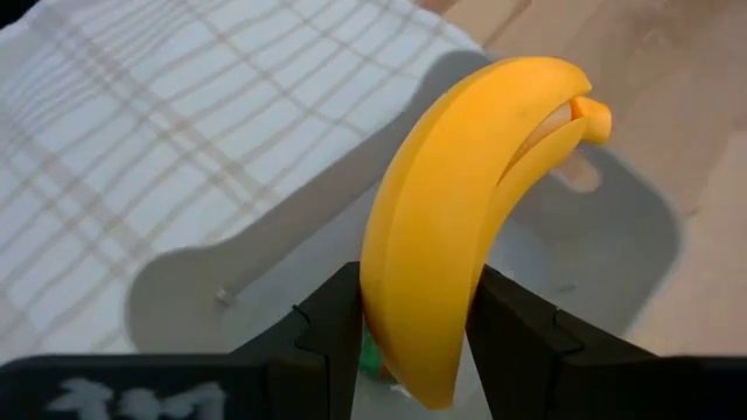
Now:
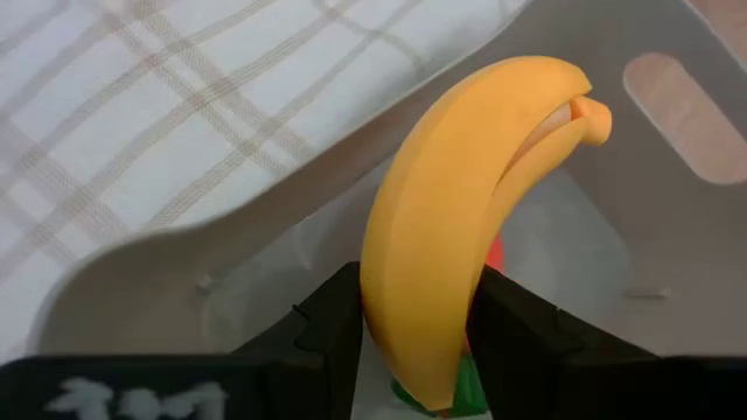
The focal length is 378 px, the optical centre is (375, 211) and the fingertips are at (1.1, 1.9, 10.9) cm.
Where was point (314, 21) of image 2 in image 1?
[296, 118]
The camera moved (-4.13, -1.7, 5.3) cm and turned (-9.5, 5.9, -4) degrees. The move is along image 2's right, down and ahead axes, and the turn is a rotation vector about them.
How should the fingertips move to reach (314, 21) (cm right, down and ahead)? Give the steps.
Same point in image 1: (296, 118)
Lens distortion: small
Corrected for the turn = (296, 118) rotated by (9.5, -5.9, 4) degrees = (258, 37)
Shift in x = 258 - 314 = -56 px
Pixels from centre = 258 - 375 = -117 px
Depth = (focal length * move right - pixels from centre * move ahead) / shift = (378 * (-4.13) - (-117) * 5.3) / (-56) = (-1561.14 - (-620.1)) / (-56) = -941.04 / (-56) = 16.8 cm
Right of the camera = (x - centre x) * depth / focal length = (314 - 375) * 16.8 / 378 = -2.7 cm
Down from the camera = (y - centre y) * depth / focal length = (21 - 211) * 16.8 / 378 = -8.4 cm
From the fingertips = (right, down, depth) - fingertips = (-2.7, -8.4, 16.8) - (1.1, 1.9, 10.9) = (-3.8, -10.3, 5.9) cm
Between the fingers? no
